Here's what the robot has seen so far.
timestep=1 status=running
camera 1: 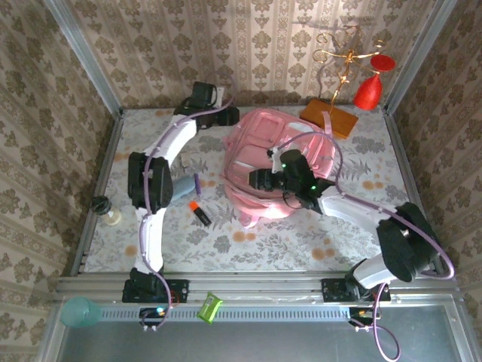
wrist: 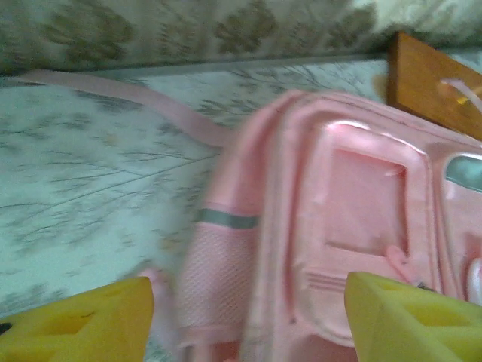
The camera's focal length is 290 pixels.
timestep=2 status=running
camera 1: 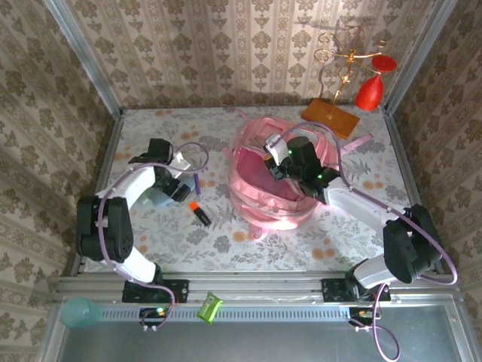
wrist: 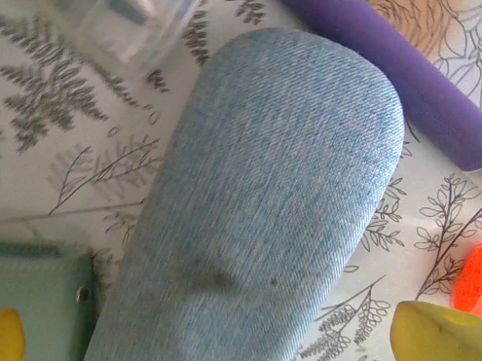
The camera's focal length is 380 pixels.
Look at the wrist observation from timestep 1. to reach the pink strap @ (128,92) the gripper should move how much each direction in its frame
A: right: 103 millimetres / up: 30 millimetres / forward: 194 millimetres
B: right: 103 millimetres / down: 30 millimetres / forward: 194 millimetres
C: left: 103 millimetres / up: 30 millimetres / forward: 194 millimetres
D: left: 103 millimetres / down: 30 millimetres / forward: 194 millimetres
C
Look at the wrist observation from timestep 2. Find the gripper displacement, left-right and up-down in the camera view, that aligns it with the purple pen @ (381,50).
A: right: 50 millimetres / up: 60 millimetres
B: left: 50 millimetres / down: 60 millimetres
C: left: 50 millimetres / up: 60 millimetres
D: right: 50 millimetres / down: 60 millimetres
A
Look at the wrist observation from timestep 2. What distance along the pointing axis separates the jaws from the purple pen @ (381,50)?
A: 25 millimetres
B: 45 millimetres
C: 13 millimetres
B
